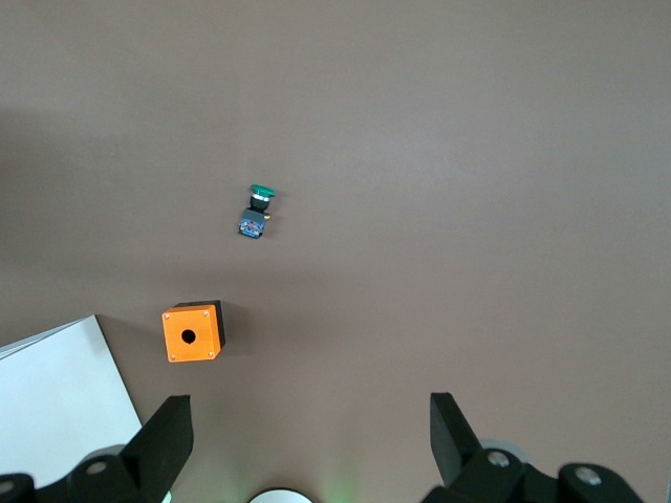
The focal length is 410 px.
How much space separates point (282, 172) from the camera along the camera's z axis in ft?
2.098

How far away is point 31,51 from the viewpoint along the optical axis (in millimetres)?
615

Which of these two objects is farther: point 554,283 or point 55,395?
point 554,283

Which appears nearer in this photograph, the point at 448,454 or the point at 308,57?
the point at 448,454

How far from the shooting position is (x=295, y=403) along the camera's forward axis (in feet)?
2.269

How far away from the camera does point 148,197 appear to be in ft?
2.114

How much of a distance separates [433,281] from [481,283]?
80 millimetres

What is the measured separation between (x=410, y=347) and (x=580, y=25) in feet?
1.856

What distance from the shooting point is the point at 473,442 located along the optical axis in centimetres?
11.5

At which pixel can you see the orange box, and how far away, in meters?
[191, 334], 0.618 meters

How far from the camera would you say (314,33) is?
0.612 m

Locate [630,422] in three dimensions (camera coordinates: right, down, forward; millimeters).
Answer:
(508, 295, 698)

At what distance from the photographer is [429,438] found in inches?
27.58

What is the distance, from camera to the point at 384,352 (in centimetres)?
68.0

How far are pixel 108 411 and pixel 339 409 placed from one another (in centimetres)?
36.3

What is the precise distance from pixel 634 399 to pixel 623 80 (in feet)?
1.740

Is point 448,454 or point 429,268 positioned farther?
point 429,268

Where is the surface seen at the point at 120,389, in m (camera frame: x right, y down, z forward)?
(-0.359, 0.225, 0.664)
